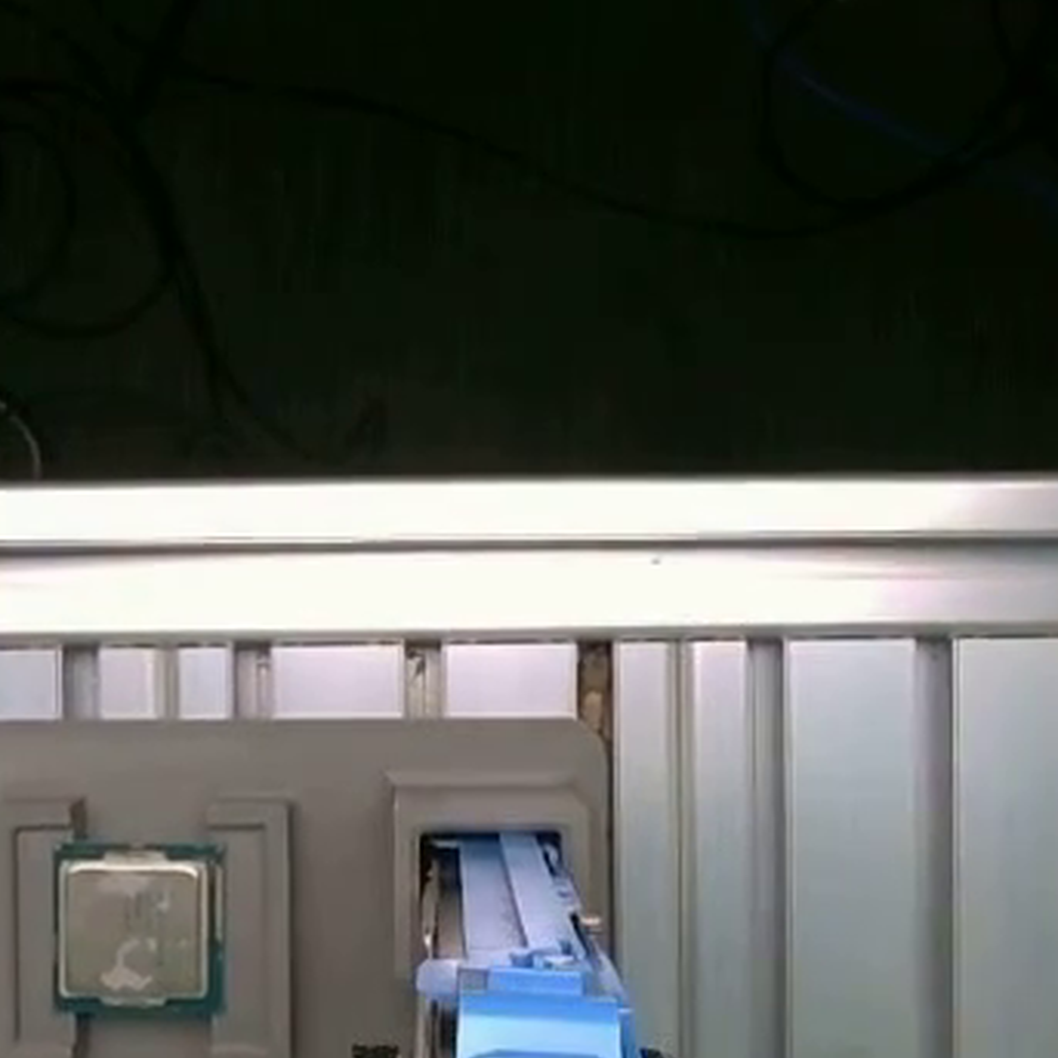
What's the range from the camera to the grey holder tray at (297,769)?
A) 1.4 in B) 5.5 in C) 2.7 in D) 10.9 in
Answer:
D) 10.9 in
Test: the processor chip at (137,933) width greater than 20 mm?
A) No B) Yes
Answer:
B) Yes
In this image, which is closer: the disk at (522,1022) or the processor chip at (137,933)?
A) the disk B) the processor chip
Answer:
A) the disk
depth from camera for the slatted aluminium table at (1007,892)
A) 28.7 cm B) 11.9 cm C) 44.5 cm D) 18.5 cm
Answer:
A) 28.7 cm
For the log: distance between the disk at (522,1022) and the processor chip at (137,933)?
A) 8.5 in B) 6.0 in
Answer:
B) 6.0 in
